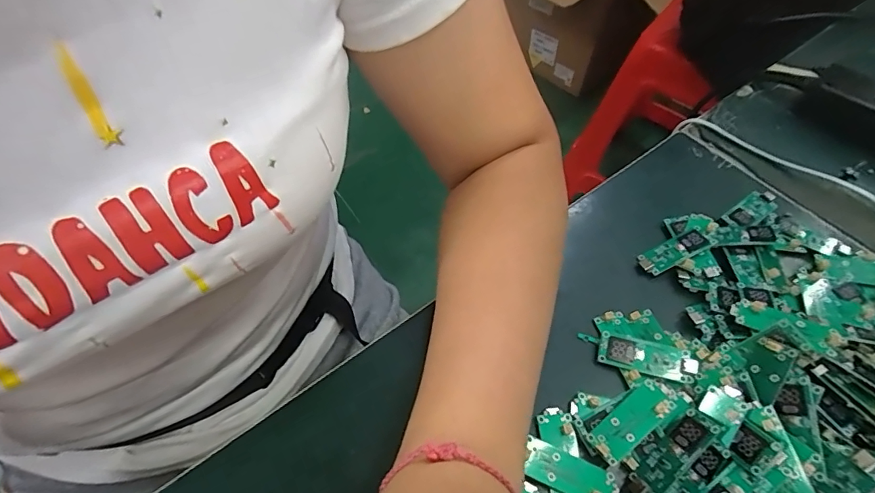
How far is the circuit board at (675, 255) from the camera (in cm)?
30.8
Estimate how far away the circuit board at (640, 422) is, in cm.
24.0
